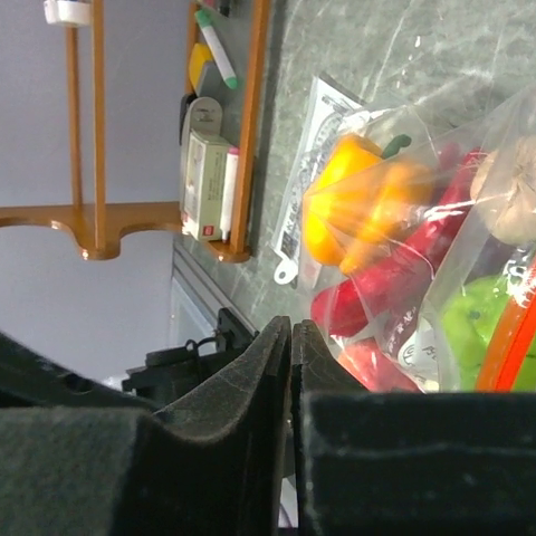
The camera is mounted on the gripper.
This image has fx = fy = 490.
Tell me the along-axis distance from the gripper's tips to the pale garlic bulb. Measure in millimetres. 73 millimetres
Is the pale garlic bulb on the gripper's right or left side? right
